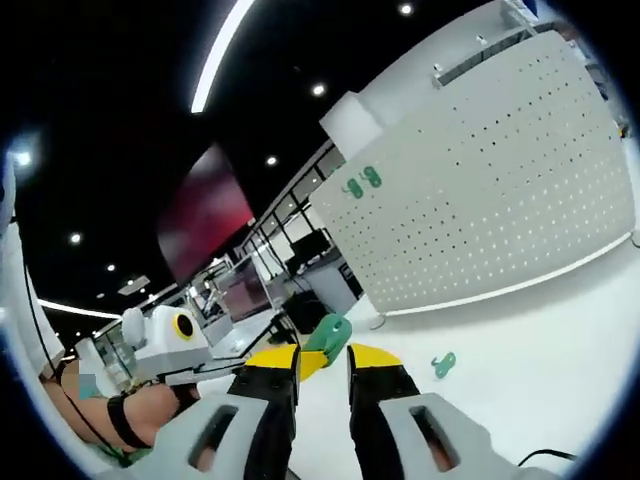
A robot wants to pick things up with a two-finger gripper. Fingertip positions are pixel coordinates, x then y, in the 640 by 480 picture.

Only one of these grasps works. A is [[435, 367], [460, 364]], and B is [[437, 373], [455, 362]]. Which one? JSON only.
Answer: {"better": "A", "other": "too_narrow"}

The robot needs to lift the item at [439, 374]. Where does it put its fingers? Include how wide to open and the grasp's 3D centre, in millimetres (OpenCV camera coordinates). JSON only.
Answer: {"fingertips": [[429, 387], [460, 348]], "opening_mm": 81, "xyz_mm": [183, 179, 238]}

